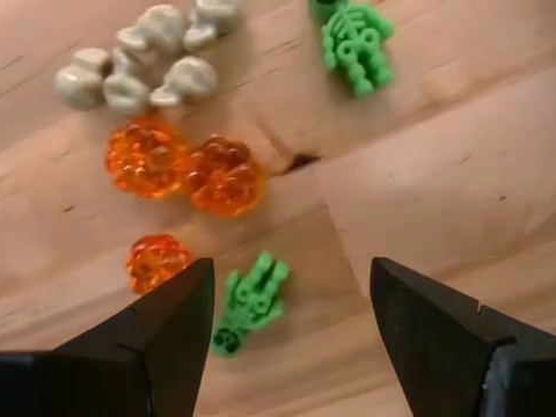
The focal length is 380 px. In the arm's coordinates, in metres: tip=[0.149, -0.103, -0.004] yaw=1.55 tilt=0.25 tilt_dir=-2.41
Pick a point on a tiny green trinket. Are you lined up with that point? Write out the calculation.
Tiny green trinket: pixel (254, 306)
Where the gripper would land: (300, 266)
Error right in the image ≈ -0.013 m
Error up in the image ≈ -0.011 m
Image right, in the arm's axes = (cos(yaw), sin(yaw)) = (cos(1.55), sin(1.55)) = (0.021, 1.000)
Image up, in the arm's axes = (-sin(yaw), cos(yaw)) = (-1.000, 0.021)
Move = error right · image right + error up · image up = -0.013 · (0.021, 1.000) + (-0.011) · (-1.000, 0.021) = (0.011, -0.013) m
New position = tip + move = (0.149, -0.103) + (0.011, -0.013) = (0.160, -0.116) m
Distance to move = √(0.011² + (-0.013)²) = 0.017 m
Lined up (within 0.02 m)? 0.017 < 0.02, so yes
